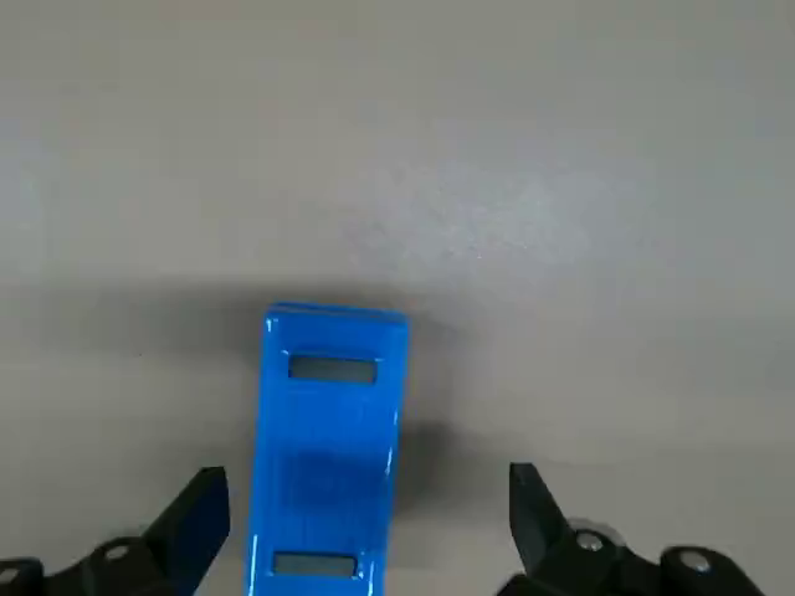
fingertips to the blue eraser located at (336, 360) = left 14 millimeters, up 32 millimeters, forward 17 millimeters
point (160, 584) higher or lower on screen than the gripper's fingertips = lower
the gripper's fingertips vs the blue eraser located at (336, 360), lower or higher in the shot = lower
